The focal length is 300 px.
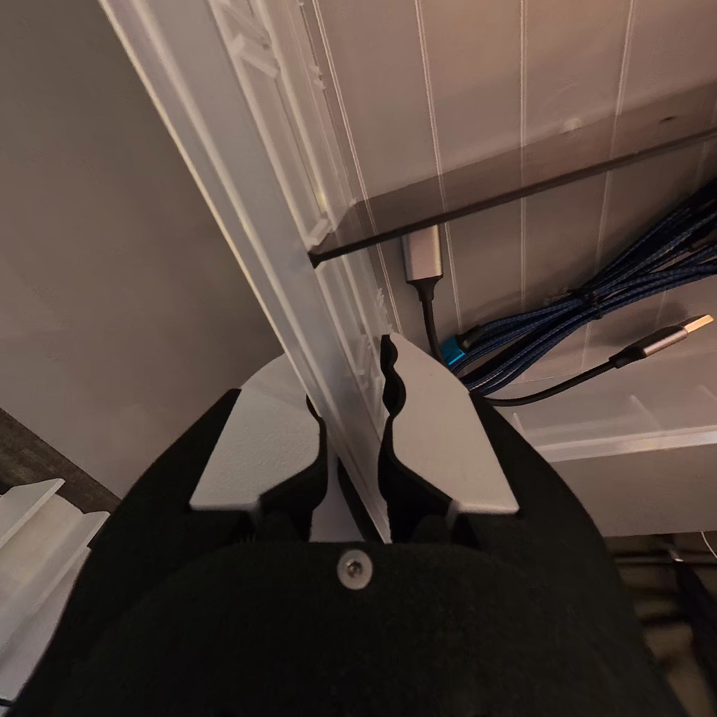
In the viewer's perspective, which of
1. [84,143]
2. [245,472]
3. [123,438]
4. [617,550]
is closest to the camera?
[245,472]

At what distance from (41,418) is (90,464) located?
6.4 centimetres

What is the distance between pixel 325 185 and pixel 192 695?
0.128m

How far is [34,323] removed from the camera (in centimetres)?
20.0

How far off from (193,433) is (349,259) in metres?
0.084

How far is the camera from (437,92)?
12.0 cm

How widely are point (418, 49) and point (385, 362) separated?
120 mm

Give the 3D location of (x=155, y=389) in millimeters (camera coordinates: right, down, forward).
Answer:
(-153, 23, 227)

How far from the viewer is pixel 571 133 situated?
0.393ft

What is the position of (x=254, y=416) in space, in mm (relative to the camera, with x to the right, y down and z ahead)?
(-29, 16, 84)

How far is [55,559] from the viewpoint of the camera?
5.596ft

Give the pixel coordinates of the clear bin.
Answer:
(310, 322)

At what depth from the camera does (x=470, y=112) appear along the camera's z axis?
0.123 m

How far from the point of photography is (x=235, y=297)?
17.8 centimetres

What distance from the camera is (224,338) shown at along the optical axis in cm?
19.5

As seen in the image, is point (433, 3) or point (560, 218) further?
point (560, 218)

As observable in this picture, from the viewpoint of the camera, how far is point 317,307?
0.294ft

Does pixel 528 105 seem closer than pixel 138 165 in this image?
Yes
